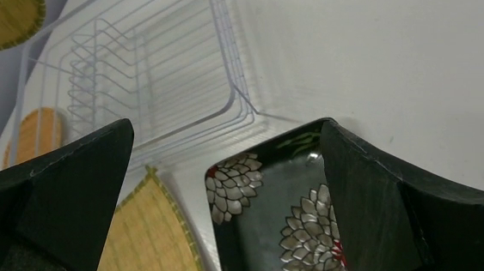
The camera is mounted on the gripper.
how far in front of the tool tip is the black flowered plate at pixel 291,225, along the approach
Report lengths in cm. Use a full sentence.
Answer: Measured along the approach axis, the fingertips are short of the black flowered plate at pixel 291,225 by 4.2 centimeters.
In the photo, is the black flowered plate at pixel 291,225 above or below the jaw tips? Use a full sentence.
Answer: In the photo, the black flowered plate at pixel 291,225 is below the jaw tips.
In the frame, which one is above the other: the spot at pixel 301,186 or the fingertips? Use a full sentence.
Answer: In the frame, the fingertips are above the spot at pixel 301,186.
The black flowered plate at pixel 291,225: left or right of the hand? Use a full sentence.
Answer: To reach the black flowered plate at pixel 291,225, the hand has to go right.
